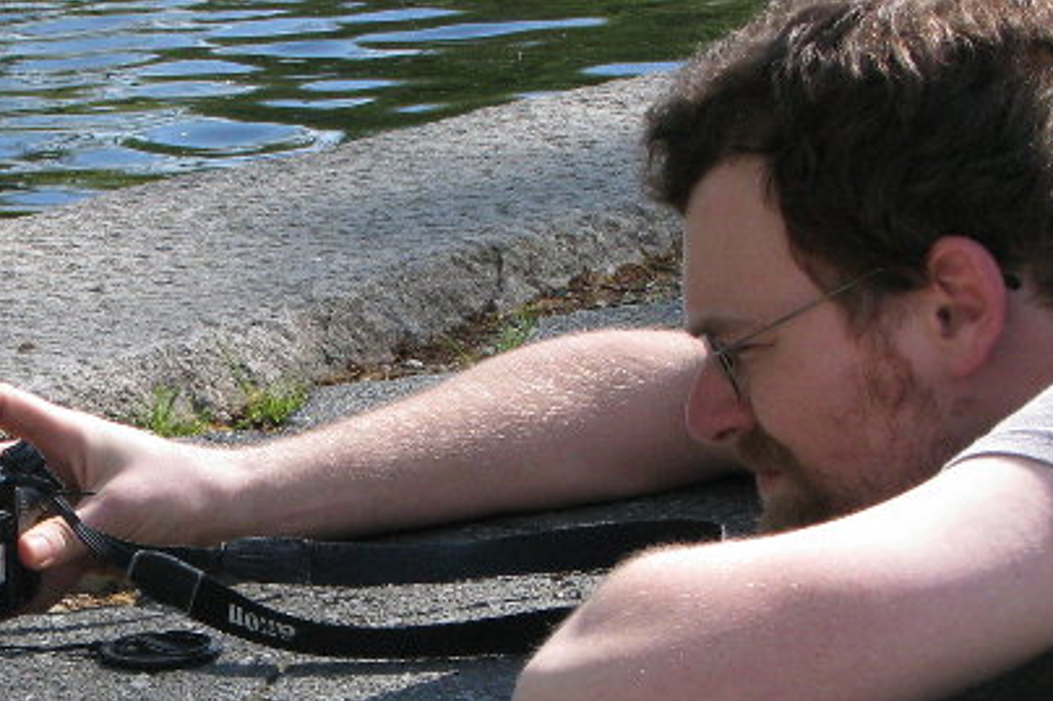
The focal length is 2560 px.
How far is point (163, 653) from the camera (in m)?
2.951
